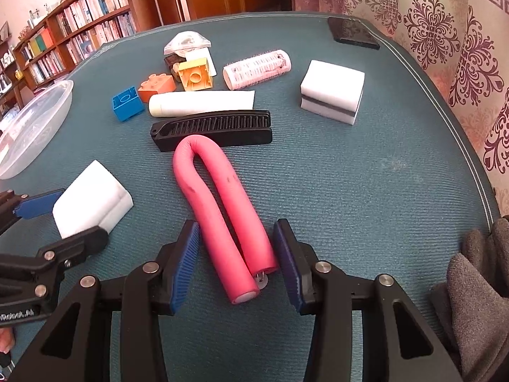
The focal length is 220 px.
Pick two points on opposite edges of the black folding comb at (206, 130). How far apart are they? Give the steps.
True span ≈ 9.9 cm
Edge pixels: (150, 135), (271, 125)
Span in the image = √((271 - 150)² + (135 - 125)²) = 121 px
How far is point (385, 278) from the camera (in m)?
0.061
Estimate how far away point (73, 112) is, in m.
0.273
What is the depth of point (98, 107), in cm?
25.9
